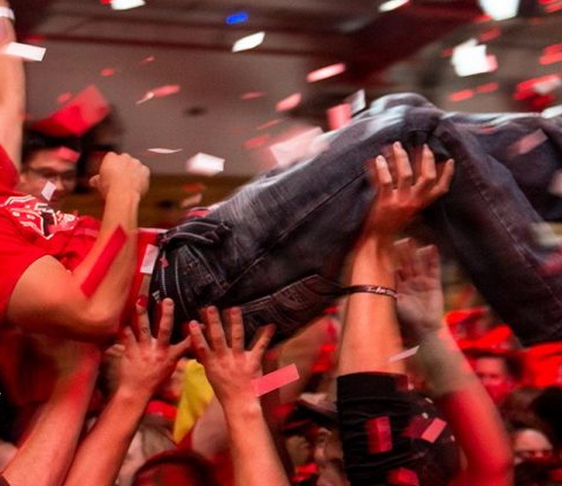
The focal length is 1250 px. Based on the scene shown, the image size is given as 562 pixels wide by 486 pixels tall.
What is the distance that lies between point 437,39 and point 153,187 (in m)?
2.19

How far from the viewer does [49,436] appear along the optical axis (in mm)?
2052

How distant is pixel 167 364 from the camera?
6.97 feet

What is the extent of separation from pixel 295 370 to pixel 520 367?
1626 mm

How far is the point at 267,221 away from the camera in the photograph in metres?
2.23

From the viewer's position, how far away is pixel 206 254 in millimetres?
2232

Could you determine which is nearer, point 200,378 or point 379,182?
point 379,182

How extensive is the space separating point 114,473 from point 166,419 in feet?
3.37

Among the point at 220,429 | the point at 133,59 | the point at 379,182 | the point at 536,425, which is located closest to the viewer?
the point at 379,182

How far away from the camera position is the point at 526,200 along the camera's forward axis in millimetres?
2255

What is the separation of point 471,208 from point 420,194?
0.33ft

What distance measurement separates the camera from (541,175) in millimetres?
2313

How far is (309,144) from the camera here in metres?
2.36

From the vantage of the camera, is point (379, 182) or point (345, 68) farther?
point (345, 68)

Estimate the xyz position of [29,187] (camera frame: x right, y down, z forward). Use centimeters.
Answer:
(-61, -13, 303)

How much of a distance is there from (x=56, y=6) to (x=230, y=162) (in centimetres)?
145

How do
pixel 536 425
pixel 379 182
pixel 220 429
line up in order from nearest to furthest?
pixel 379 182 < pixel 220 429 < pixel 536 425

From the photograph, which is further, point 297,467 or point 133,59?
point 133,59

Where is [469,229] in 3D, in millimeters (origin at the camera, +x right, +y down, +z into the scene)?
(330, -24, 2204)

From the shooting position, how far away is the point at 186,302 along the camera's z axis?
220cm

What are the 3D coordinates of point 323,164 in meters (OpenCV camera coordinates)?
(0.07, -0.14, 2.22)

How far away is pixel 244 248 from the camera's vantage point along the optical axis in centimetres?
223

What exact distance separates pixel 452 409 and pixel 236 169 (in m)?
5.79
